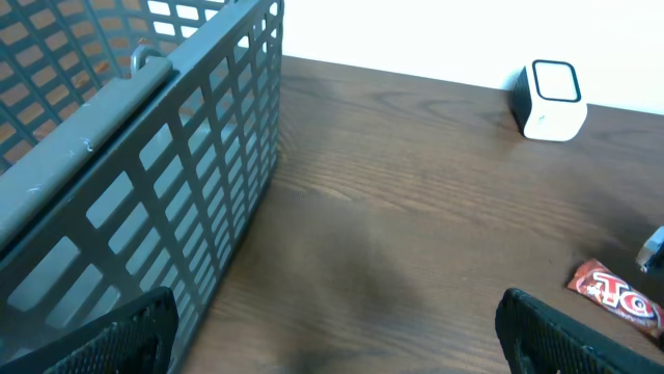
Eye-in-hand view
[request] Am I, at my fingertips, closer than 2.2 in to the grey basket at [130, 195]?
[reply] No.
